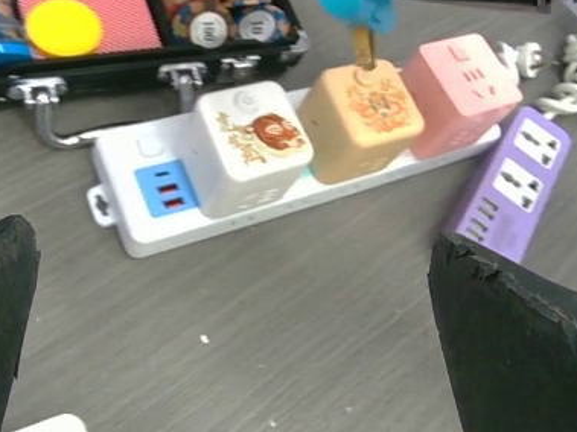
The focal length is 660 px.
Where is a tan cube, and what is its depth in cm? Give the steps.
Location: (361, 117)
Endpoints: (345, 66), (374, 170)
Size in the image = sqrt((374 - 345)^2 + (170 - 66)^2) = 108 px
True size ≈ 7.0 cm
Depth = focal length * true size / size in the image = 660 * 7.0 / 108 = 42.8 cm
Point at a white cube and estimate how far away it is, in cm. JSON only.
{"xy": [244, 148], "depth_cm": 36.0}
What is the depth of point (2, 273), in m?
0.127
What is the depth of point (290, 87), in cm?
50.6
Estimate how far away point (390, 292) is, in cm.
44.5
